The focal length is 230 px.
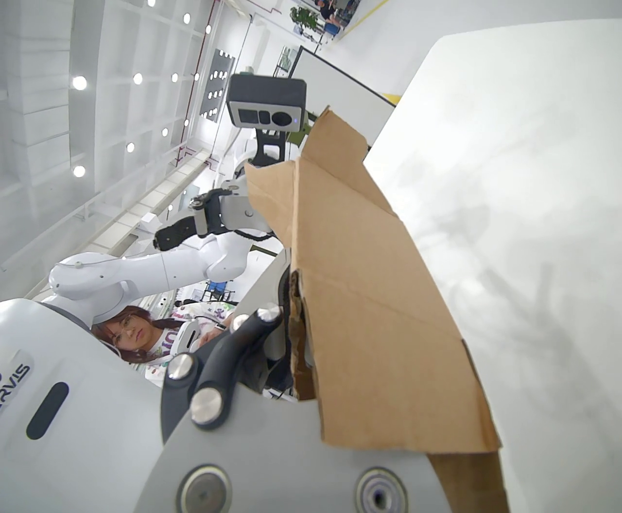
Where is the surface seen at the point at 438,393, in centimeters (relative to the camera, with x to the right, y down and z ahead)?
(3.8, 4.4, 6.2)

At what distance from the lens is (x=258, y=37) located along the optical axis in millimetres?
5162

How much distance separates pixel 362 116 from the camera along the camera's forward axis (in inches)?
52.09

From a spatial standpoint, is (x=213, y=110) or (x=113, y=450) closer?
(x=113, y=450)

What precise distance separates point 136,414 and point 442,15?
2530 mm

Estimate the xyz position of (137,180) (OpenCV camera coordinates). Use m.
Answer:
(-3.938, -1.403, 5.348)

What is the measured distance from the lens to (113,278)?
1.386 ft

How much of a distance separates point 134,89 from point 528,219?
610.0cm

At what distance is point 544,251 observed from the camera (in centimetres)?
18.5

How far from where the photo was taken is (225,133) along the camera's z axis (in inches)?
238.95

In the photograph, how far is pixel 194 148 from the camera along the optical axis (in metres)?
6.354

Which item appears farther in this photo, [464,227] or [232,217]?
[464,227]

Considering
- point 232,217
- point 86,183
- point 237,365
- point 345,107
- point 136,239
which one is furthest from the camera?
point 136,239

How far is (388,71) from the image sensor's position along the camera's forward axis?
203.5 centimetres

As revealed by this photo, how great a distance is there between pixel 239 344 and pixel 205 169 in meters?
7.019

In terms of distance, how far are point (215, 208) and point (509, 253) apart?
28.9 centimetres

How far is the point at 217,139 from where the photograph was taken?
6.155 m
